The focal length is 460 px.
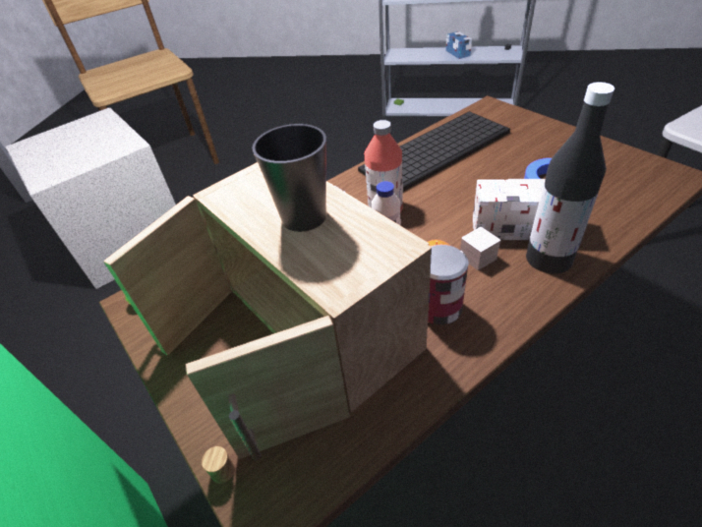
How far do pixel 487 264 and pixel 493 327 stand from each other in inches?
5.45

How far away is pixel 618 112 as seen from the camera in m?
2.34

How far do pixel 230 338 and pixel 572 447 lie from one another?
94.3 cm

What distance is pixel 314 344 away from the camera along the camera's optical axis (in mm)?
495

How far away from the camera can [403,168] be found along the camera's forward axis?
1.03m

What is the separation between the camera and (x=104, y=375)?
4.785ft

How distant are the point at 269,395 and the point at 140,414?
3.355ft

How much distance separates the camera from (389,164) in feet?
2.77

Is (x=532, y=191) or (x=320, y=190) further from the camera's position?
(x=532, y=191)

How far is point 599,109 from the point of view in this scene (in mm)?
609

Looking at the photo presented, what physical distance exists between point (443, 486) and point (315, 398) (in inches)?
29.17

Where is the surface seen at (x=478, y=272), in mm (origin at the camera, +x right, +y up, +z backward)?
(219, -16, -802)

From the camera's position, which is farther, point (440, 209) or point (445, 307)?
point (440, 209)

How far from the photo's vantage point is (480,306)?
0.75m

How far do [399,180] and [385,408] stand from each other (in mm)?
438

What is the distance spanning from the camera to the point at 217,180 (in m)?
2.23

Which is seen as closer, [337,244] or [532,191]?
[337,244]

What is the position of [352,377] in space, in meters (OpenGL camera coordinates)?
(0.002, -0.145, -0.584)

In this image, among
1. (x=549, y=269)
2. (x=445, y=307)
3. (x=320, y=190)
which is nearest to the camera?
(x=320, y=190)

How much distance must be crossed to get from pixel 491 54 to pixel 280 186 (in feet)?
6.94

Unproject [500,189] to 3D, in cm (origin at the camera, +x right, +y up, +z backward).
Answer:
(26.3, 13.0, -82.1)

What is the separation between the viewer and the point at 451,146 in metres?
1.07

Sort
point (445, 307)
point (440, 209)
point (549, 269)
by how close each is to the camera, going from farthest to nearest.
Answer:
1. point (440, 209)
2. point (549, 269)
3. point (445, 307)
